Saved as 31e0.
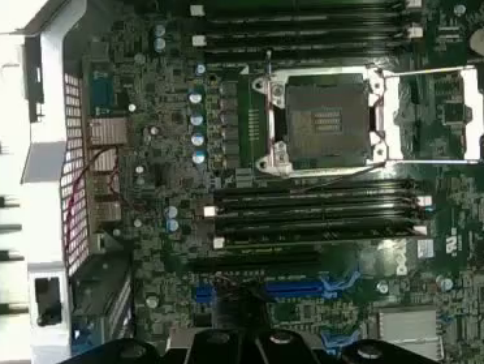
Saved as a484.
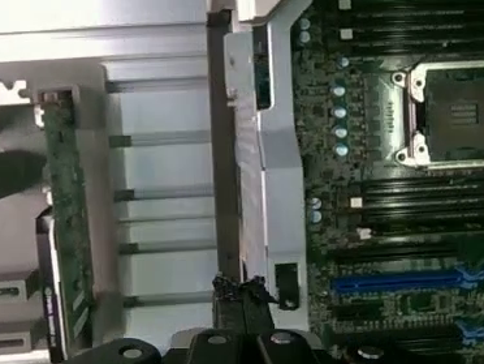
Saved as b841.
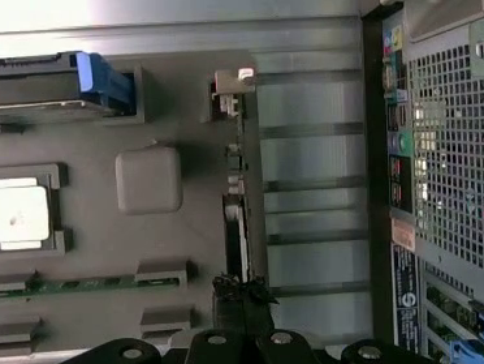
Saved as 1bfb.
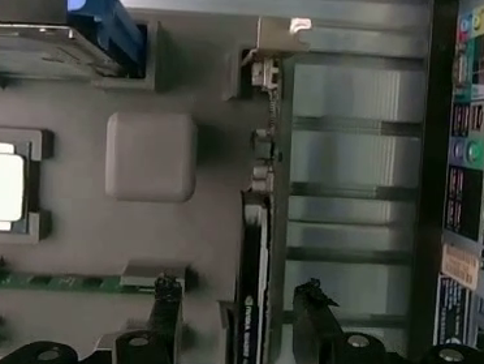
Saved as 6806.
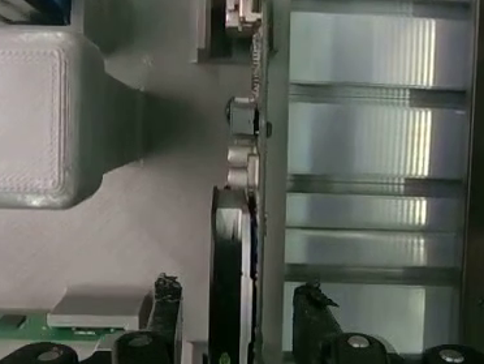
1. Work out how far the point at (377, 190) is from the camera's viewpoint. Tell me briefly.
Somewhere near 23.2 cm.
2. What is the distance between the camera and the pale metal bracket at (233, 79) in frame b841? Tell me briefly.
Around 25.0 cm.
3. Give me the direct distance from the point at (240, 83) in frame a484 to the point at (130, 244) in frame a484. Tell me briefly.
19.9 cm
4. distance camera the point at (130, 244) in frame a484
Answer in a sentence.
It's 38.2 cm away.
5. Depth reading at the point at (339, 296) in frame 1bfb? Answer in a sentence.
Its depth is about 32.6 cm.
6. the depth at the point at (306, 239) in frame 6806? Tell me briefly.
23.3 cm from the camera.
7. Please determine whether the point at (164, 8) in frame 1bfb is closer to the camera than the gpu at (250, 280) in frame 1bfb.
No.
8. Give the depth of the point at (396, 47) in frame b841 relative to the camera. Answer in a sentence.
The depth is 34.3 cm.
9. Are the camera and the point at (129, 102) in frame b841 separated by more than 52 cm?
No.
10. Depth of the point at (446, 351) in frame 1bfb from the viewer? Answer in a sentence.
The point at (446, 351) in frame 1bfb sits about 10.5 cm away.
